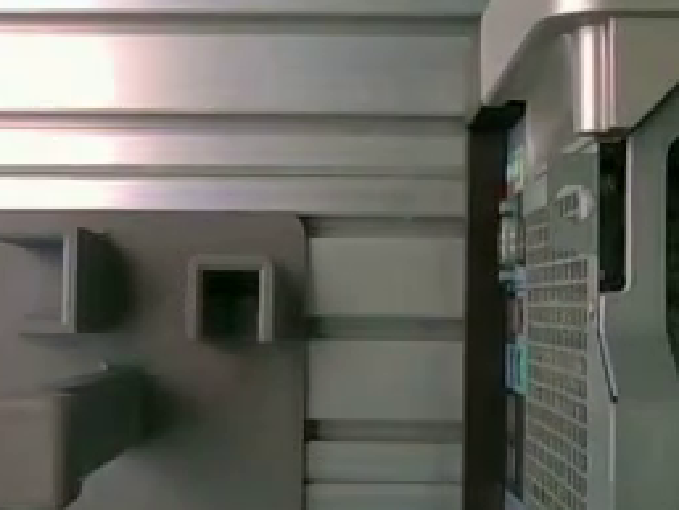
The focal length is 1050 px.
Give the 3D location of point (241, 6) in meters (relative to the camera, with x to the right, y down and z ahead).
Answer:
(-0.039, -0.098, 0.415)

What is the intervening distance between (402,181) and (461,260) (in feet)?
0.126

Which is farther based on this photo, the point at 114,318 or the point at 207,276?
the point at 114,318

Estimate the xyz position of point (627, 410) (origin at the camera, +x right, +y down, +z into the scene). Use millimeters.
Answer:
(65, 35, 237)

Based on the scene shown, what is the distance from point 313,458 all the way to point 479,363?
7.5cm

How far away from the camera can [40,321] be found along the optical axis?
1.238 feet

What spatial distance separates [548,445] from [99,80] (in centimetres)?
22.5

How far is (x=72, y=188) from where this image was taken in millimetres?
413

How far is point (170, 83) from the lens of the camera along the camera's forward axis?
1.358ft

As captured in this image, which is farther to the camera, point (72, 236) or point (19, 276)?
point (19, 276)

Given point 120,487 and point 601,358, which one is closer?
point 601,358

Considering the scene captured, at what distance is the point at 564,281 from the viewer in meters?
0.296

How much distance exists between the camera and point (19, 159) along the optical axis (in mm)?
413

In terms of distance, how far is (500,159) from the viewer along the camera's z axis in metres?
0.392

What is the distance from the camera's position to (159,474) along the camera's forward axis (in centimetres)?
40.0

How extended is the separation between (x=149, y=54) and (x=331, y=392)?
15.1 cm

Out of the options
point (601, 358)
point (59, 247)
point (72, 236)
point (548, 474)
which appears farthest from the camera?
point (59, 247)

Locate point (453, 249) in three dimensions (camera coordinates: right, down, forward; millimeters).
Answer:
(44, -2, 410)

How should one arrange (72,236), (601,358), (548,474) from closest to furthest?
(601,358)
(548,474)
(72,236)

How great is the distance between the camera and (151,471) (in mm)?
400

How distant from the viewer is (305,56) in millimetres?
414

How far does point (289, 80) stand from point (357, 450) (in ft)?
0.483

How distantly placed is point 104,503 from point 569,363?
20.2 cm
